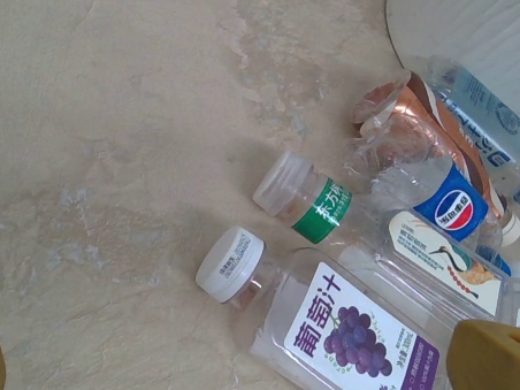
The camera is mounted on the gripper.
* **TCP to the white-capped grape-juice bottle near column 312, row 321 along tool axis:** 0.11m
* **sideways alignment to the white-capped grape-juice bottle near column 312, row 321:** 0.05m right
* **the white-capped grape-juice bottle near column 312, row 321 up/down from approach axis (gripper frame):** 0.09m down
